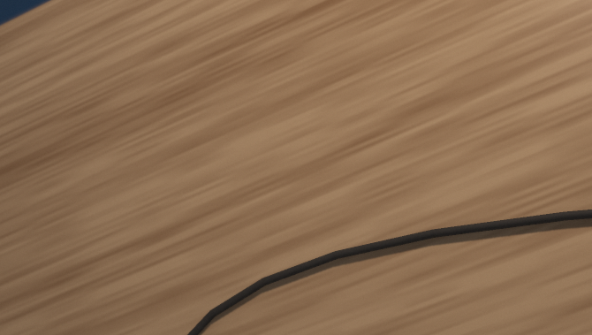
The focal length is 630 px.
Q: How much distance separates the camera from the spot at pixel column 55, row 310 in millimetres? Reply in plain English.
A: 271 millimetres.
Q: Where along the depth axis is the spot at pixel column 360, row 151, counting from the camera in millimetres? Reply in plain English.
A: Somewhere near 252 millimetres.
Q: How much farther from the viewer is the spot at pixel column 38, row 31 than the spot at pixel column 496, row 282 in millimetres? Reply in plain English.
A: That's about 107 millimetres.
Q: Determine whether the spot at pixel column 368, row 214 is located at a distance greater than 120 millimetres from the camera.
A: yes
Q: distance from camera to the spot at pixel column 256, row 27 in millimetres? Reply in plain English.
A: Looks like 286 millimetres.
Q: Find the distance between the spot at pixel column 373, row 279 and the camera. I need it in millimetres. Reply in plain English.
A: It's roughly 234 millimetres from the lens.
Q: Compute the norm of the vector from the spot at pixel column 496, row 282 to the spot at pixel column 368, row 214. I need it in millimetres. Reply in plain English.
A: Roughly 52 millimetres in a straight line.
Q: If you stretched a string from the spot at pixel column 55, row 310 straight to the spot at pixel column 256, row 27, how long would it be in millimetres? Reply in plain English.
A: approx 151 millimetres
